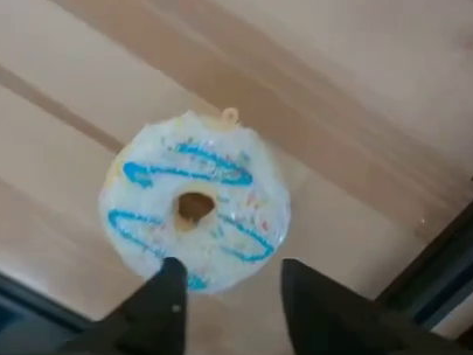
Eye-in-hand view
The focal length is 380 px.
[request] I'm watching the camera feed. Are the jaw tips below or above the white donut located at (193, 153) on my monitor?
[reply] below
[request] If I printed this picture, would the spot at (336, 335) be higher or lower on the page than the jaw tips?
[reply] lower
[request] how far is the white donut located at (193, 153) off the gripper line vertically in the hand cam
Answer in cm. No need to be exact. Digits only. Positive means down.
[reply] -3
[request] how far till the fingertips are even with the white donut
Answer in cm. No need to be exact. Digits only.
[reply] 4
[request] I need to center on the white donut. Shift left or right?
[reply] left
